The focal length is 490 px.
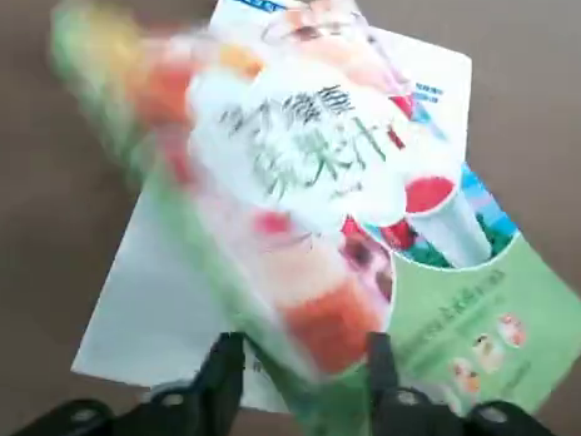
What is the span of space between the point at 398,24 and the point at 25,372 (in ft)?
1.138

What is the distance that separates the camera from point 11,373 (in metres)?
0.245

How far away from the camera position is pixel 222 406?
0.415 ft

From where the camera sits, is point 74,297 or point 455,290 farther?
point 74,297

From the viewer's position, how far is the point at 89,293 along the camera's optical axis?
0.265 m

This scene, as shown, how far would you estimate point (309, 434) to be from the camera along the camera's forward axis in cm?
20.4

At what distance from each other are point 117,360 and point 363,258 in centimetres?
11.5

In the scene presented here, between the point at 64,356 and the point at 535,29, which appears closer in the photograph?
the point at 64,356

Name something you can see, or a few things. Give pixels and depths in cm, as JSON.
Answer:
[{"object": "book", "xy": [331, 331], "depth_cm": 21.4}]

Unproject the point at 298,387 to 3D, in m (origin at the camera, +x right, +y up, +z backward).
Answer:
(0.004, -0.071, -0.206)

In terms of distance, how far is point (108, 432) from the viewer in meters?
0.108

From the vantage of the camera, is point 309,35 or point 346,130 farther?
point 309,35

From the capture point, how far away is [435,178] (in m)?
0.238

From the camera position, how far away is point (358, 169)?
231 mm

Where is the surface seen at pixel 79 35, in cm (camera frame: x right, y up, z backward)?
(-10.2, 8.8, -24.0)

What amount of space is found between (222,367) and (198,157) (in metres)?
0.115

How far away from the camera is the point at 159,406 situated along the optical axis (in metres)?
0.109

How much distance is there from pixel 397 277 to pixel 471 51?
0.256 meters
